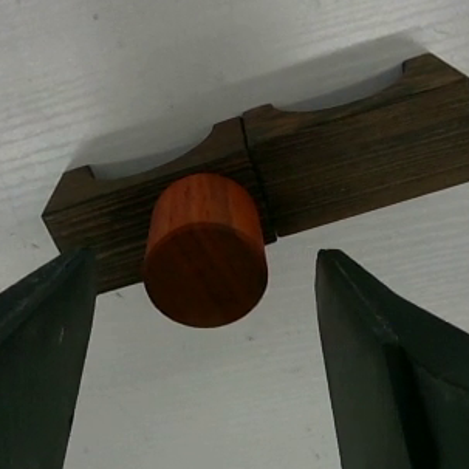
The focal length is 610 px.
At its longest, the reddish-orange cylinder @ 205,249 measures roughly 40 millimeters.
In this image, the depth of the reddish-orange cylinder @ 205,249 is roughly 140 millimeters.
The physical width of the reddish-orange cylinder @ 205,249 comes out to 28 millimeters.
